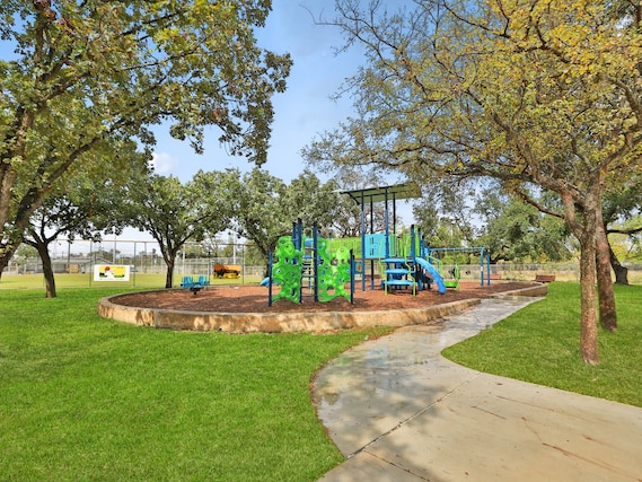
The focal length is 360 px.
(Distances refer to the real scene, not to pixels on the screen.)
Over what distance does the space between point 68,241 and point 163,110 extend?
17008 mm

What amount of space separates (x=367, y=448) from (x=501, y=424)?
1393 mm

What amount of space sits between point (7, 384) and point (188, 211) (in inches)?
681

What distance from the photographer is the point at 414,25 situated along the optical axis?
251 inches

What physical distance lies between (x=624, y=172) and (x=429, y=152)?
4480 millimetres

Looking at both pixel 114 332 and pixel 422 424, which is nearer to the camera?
pixel 422 424

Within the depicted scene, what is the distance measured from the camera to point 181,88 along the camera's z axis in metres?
6.13

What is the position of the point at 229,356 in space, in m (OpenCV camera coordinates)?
(-1.49, 1.87, 5.78)

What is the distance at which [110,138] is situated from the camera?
708 centimetres

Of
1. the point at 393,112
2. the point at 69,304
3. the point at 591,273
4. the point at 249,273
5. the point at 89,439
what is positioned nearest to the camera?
the point at 89,439

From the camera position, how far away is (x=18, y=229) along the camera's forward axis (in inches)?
236

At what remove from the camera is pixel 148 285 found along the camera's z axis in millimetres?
23963

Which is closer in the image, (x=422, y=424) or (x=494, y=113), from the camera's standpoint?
(x=422, y=424)

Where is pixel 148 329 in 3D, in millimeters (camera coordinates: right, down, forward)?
(-3904, 1988, 7934)

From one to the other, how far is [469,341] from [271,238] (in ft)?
68.3

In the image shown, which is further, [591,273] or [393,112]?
[393,112]

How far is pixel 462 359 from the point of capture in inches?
224

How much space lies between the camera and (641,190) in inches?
696

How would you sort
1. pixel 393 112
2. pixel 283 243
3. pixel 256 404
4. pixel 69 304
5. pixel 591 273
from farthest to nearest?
pixel 69 304
pixel 283 243
pixel 393 112
pixel 591 273
pixel 256 404

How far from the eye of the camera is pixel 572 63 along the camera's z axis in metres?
4.77

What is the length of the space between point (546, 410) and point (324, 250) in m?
6.64

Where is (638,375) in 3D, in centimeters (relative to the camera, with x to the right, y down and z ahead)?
(425, 180, 499)

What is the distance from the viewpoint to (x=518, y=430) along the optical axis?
11.0 ft
